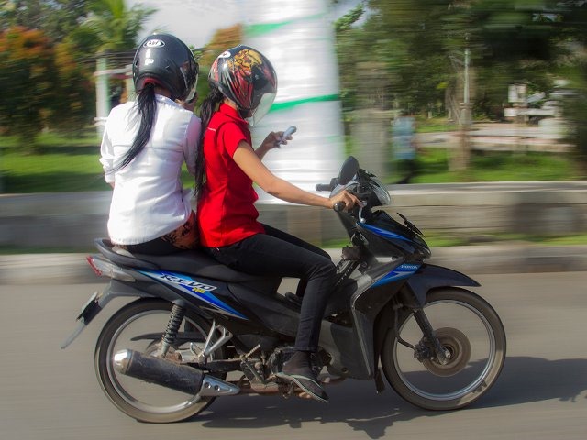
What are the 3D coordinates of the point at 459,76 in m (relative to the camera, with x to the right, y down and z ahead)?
(2.87, -2.47, 13.23)

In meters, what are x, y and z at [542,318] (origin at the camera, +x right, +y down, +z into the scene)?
(1.77, 0.70, 5.47)

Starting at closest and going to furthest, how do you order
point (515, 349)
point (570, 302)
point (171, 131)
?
point (171, 131) → point (515, 349) → point (570, 302)

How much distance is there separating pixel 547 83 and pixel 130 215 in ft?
23.3

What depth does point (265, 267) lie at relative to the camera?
3.62 metres

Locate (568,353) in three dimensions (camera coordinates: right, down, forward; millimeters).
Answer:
(1706, 829, 4770)

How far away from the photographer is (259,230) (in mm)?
3676

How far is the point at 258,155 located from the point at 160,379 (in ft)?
3.84

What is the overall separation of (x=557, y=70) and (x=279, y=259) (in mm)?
6535

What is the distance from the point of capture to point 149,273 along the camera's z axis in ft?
11.8

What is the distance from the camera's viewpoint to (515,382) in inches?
169

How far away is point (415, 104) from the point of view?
12320 mm

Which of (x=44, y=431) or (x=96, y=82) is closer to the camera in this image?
(x=44, y=431)

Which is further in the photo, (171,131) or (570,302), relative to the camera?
(570,302)

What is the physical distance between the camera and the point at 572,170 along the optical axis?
10383 millimetres

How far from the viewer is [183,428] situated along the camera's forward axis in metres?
3.78

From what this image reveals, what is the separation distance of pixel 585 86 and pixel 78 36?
15.1 meters

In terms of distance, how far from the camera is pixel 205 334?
3.76m

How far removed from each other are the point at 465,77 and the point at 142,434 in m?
9.79

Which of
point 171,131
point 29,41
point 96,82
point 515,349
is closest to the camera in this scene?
point 171,131

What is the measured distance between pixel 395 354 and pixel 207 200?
1.22m

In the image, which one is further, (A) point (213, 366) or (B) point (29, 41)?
(B) point (29, 41)

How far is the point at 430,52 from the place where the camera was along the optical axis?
8641mm
